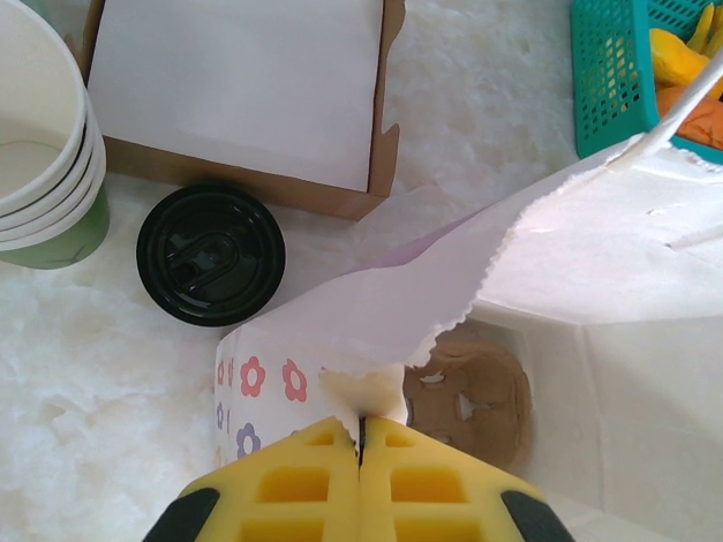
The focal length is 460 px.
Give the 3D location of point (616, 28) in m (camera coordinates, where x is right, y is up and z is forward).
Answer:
(0.228, 0.217, 0.406)

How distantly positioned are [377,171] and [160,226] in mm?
156

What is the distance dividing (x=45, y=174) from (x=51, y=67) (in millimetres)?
50

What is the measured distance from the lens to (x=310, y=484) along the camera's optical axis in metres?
0.073

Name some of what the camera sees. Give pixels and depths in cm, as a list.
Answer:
- round black lid [211, 255]: 29.7 cm
- mouth open [595, 295]: 24.8 cm
- brown box [239, 89]: 33.2 cm

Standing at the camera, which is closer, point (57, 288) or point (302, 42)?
point (57, 288)

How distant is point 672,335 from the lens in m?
0.245

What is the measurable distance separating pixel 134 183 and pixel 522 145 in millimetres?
343

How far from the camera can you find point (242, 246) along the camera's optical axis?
30.2 cm

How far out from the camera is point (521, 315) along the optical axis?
29.8cm

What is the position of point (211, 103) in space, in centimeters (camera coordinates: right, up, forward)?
(-10.7, 11.9, 32.2)

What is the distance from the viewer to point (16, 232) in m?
0.178

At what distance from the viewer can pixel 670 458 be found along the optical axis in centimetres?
23.7

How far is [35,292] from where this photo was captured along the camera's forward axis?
0.276 metres

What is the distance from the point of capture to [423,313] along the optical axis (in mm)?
78

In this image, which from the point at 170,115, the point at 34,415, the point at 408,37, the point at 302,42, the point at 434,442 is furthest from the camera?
the point at 408,37

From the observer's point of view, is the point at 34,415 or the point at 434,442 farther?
the point at 34,415

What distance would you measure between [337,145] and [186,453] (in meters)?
0.243
